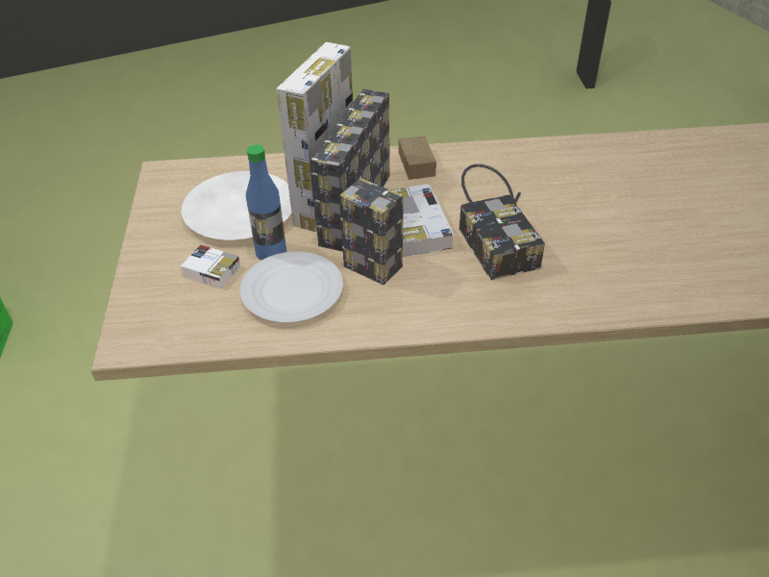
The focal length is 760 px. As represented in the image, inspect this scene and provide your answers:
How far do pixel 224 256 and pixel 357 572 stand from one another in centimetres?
85.2

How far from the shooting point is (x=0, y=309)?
7.564 feet

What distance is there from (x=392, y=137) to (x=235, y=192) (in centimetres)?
165.6

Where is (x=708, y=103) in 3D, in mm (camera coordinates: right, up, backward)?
(1421, 811, -3313)

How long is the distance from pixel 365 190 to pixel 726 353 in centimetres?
146.3

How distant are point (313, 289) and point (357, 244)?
11.4cm

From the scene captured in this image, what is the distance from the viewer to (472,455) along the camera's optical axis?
2.012 m

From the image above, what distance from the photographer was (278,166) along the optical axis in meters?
1.663

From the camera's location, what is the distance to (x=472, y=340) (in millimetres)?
1282

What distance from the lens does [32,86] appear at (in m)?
3.505

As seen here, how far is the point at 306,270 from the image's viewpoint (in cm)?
140.7

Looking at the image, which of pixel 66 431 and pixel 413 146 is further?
pixel 66 431

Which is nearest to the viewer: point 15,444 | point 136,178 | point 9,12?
point 15,444

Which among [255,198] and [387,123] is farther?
[387,123]

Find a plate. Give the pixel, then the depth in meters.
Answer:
(226, 206), 1.555 meters

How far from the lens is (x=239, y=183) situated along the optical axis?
160.2 centimetres

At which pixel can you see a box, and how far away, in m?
(372, 230), 1.309 m

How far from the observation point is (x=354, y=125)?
1409mm

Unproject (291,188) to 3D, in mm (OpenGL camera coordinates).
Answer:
(-177, 192, -1443)
